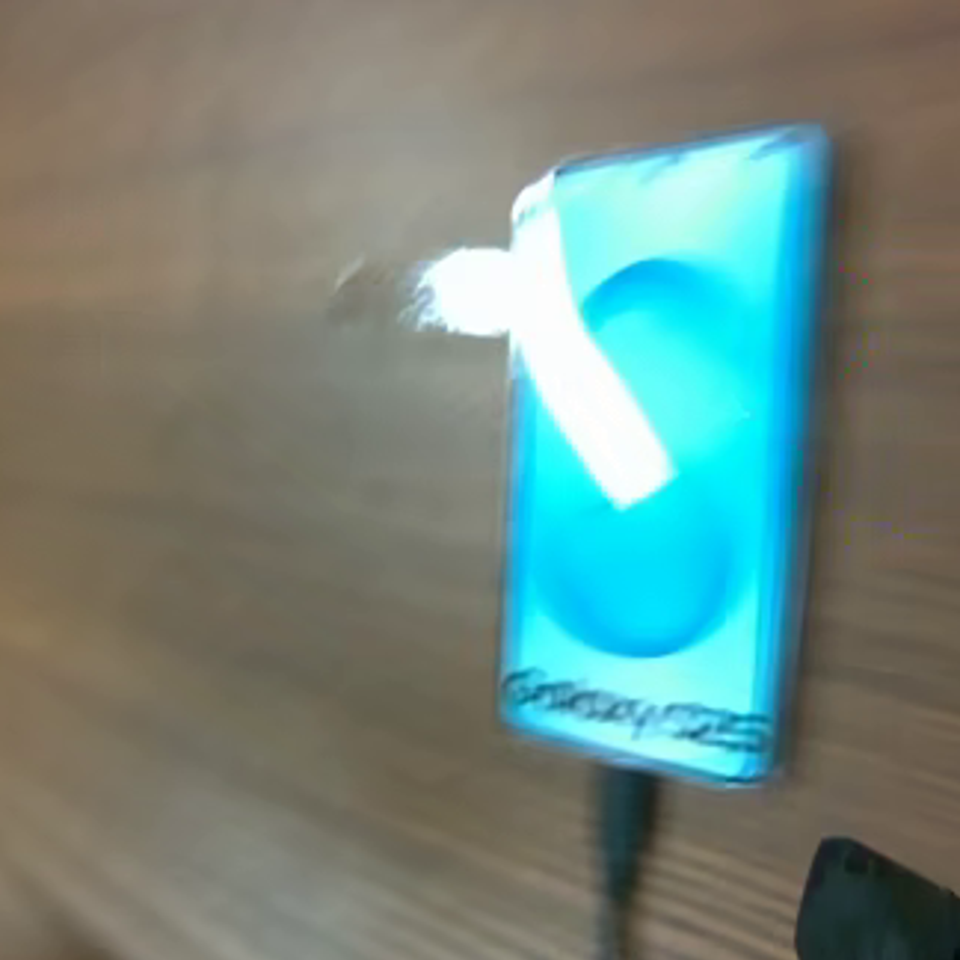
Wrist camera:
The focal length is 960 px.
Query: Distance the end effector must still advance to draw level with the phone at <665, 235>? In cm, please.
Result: Close to 16.0 cm.
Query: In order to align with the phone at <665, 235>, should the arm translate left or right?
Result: Pretty sure it's right.
